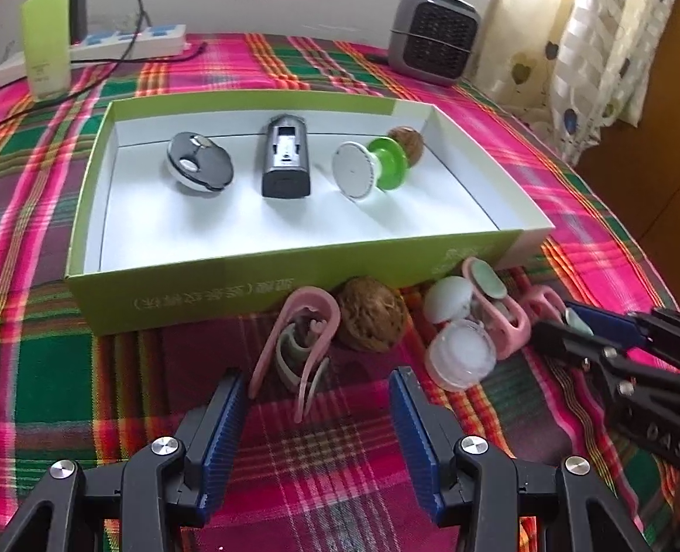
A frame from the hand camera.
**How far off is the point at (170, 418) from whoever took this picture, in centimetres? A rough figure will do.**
11

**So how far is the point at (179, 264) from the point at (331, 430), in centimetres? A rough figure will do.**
8

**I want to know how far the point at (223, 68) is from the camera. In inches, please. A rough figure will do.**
12

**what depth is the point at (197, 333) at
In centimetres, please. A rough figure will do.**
13

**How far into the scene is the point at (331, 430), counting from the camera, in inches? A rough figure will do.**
5

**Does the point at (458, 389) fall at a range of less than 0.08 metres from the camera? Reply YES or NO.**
NO.

